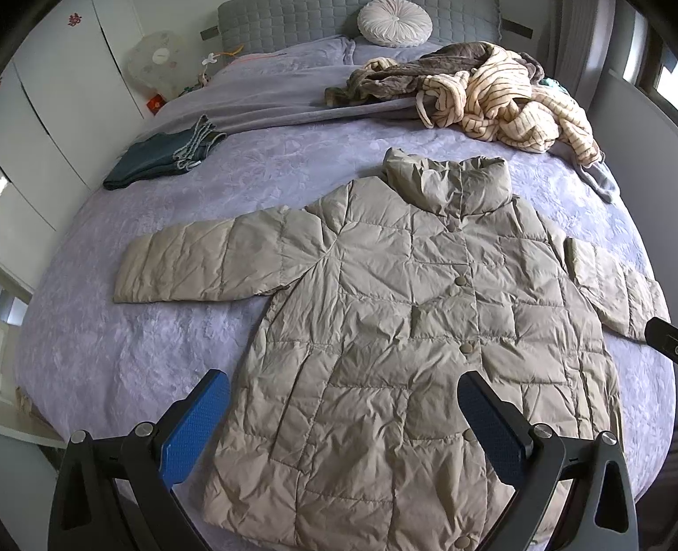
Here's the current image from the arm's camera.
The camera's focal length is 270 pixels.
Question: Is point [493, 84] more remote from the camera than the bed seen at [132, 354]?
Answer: Yes

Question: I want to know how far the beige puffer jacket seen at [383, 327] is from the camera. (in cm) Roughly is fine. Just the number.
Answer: 32

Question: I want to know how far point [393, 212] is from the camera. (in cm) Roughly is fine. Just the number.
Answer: 42

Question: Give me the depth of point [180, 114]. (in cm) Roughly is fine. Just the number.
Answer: 78

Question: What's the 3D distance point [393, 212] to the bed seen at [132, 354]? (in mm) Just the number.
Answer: 494

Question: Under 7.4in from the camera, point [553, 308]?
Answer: No

